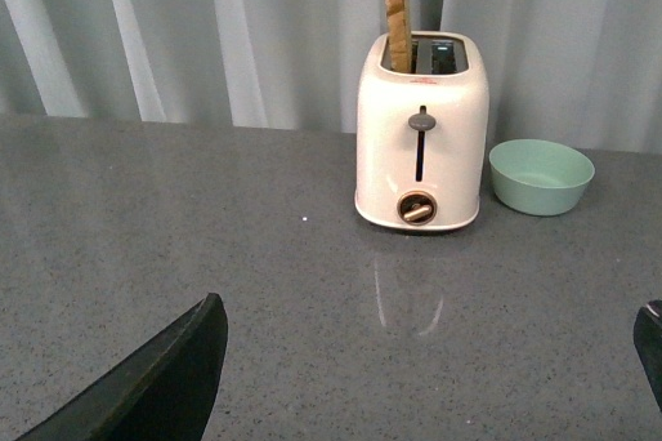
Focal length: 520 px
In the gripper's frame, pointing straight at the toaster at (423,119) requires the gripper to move down.
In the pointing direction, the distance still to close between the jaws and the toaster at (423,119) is 35.2 cm.
